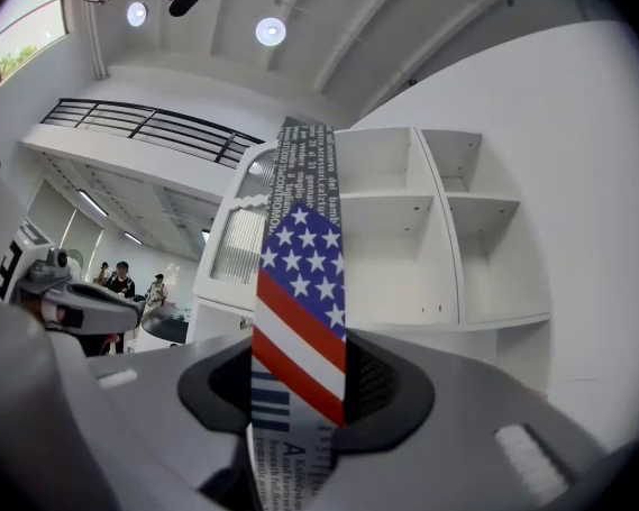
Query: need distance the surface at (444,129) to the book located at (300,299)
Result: 29.5 inches
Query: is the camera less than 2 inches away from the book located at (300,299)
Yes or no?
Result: no
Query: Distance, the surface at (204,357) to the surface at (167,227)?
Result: 171.1 inches
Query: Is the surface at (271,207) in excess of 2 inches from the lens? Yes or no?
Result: yes
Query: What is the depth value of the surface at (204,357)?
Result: 2.2 inches
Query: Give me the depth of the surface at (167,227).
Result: 113.0 inches
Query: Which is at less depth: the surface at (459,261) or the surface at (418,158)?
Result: the surface at (459,261)
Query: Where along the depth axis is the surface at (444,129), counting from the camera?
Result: 17.5 inches
